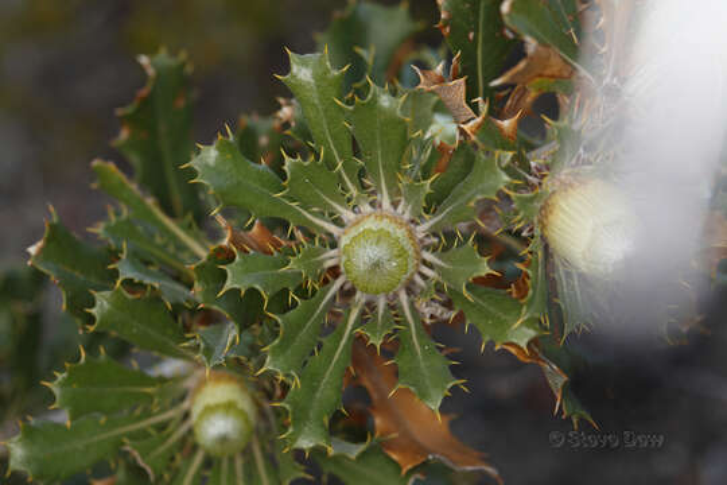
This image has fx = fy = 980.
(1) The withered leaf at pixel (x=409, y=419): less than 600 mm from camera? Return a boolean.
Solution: true
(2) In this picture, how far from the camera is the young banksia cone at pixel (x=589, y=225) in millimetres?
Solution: 261 mm
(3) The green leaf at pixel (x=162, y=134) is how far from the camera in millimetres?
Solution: 362 mm
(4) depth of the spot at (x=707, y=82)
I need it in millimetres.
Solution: 270 mm
